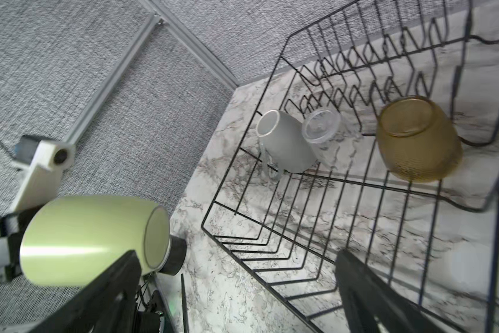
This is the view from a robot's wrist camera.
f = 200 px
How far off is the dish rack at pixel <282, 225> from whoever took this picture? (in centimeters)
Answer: 38.5 cm
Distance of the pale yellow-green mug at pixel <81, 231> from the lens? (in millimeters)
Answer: 168 mm
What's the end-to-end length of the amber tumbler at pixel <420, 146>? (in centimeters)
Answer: 9.4 cm
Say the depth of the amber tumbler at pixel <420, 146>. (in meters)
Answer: 0.199 m
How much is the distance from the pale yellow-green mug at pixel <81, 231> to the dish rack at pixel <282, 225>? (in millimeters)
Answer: 317 mm
